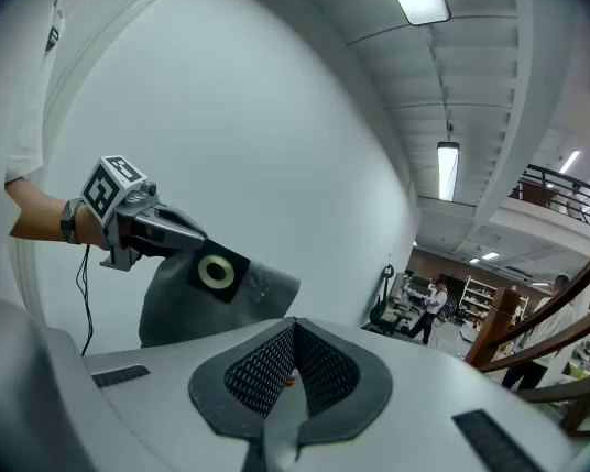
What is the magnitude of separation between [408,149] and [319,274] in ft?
6.073

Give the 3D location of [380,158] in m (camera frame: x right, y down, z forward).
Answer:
(0.769, -0.698, 1.320)

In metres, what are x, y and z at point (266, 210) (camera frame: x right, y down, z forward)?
(-0.128, -0.116, 0.746)

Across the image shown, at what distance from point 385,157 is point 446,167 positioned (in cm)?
60.1

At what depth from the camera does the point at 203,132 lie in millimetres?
486

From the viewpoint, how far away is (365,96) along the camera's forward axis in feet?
3.254

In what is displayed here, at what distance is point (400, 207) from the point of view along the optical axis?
1979 millimetres

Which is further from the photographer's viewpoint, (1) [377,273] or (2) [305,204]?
(1) [377,273]

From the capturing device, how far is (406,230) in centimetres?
254.5

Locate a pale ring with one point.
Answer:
[215, 272]

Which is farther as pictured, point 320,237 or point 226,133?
point 320,237

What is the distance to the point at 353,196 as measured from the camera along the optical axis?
117.3 centimetres

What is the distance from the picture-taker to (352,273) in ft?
4.918

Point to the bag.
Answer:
(181,307)

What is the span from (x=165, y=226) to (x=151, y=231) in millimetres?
21

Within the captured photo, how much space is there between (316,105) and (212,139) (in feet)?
1.929

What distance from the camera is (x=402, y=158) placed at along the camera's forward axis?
170.6cm

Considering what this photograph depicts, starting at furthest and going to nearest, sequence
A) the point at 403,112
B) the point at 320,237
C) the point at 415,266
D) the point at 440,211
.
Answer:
1. the point at 415,266
2. the point at 440,211
3. the point at 403,112
4. the point at 320,237

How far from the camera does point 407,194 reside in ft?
6.976
